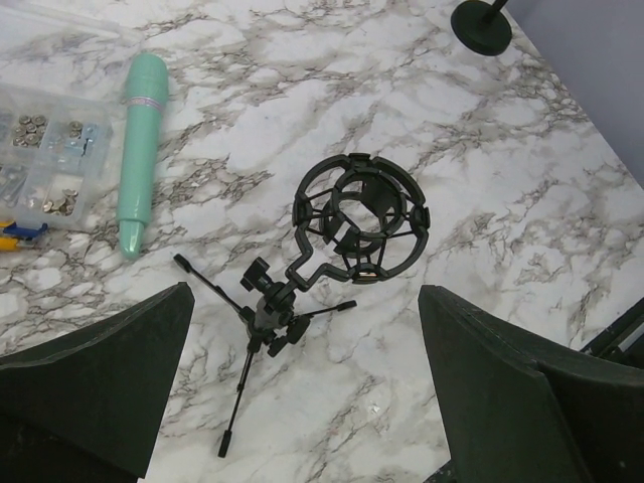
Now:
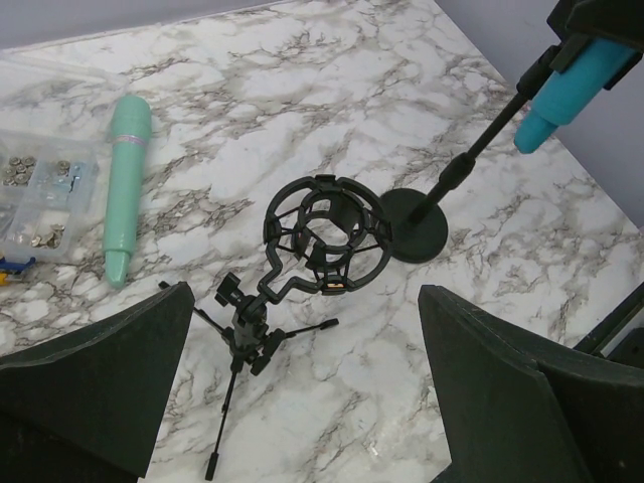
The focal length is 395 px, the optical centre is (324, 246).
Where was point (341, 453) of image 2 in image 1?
[353, 435]
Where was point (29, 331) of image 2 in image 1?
[42, 299]
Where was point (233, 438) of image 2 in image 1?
[247, 416]
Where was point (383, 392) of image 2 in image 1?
[398, 377]
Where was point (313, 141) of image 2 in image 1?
[337, 112]
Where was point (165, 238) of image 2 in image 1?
[181, 209]
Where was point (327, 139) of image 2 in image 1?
[351, 110]
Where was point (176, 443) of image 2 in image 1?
[189, 418]
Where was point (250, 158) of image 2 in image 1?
[270, 127]
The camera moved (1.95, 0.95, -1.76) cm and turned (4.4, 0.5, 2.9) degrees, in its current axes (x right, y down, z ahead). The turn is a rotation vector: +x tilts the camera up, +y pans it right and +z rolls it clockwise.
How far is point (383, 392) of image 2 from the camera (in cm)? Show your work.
In image 1: (398, 377)
Lens distortion: small
Corrected for the turn = (398, 377) rotated by (-4.4, -0.5, -2.9) degrees = (404, 407)
Shift in x = 404 - 383 = 21 px
Pixels from centre = 404 - 324 = 80 px
Depth = (focal length * move right - pixels from centre * move ahead) / shift = (395 * 1.95 - 80 * (-1.76)) / 21 = (770.25 - (-140.8)) / 21 = 911.05 / 21 = 43.4 cm
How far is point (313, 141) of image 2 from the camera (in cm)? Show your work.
In image 1: (337, 112)
Lens distortion: small
Corrected for the turn = (337, 112) rotated by (-4.4, -0.5, -2.9) degrees = (327, 145)
Shift in x = 327 - 313 = 14 px
Pixels from centre = 327 - 324 = 3 px
Depth = (focal length * move right - pixels from centre * move ahead) / shift = (395 * 1.95 - 3 * (-1.76)) / 14 = (770.25 - (-5.28)) / 14 = 775.53 / 14 = 55.4 cm
